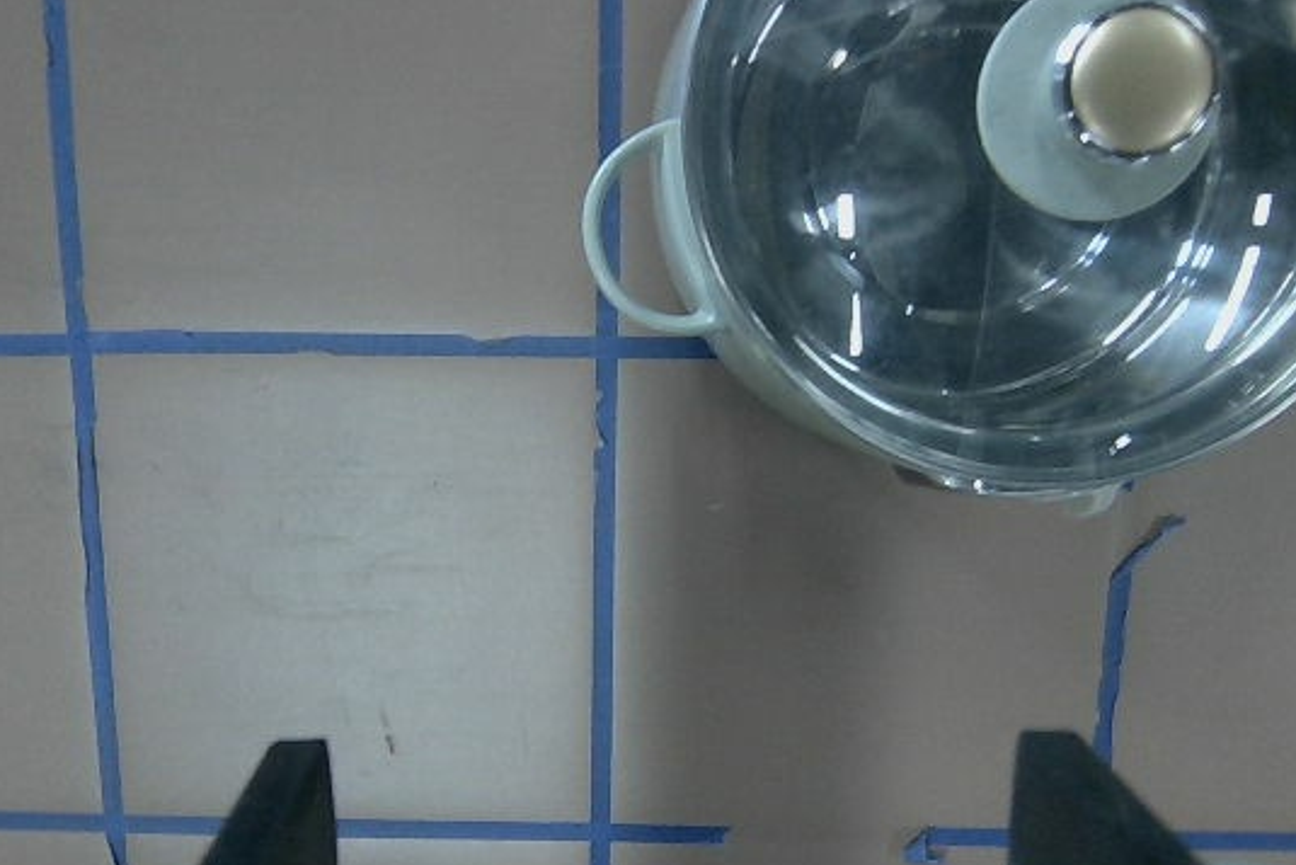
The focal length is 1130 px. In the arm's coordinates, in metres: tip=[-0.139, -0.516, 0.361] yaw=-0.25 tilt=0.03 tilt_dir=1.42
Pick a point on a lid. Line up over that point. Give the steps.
Lid: at (1013, 161)
Going straight down, the gripper lands at: (636, 439)
Offset right in the picture ≈ 0.107 m
Offset up in the picture ≈ 0.101 m
Picture right, in the arm's axes = (cos(yaw), sin(yaw)) = (cos(-0.25), sin(-0.25)) = (0.969, -0.247)
Picture up, in the arm's axes = (-sin(yaw), cos(yaw)) = (0.247, 0.969)
Move = offset right × picture right + offset up × picture up = 0.107 × (0.969, -0.247) + 0.101 × (0.247, 0.969) = (0.129, 0.071) m
New position = tip + move = (-0.139, -0.516) + (0.129, 0.071) = (-0.010, -0.445) m
Length of the move = √(0.129² + 0.071²) = 0.147 m
Lined up before the move (within 0.02 m)? 0.147 ≥ 0.02, so no
